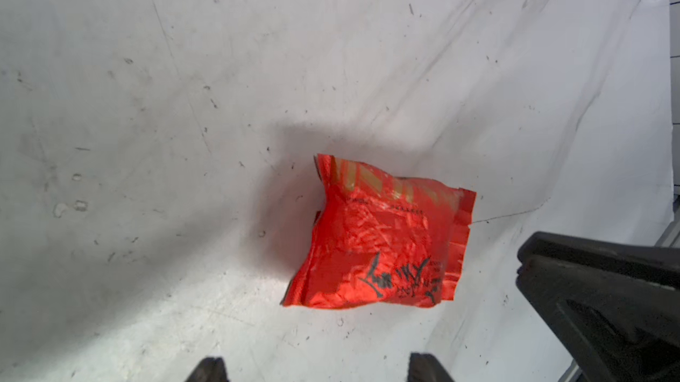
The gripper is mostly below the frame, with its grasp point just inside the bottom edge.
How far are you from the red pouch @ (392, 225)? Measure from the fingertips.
Approx. 6.0 centimetres.
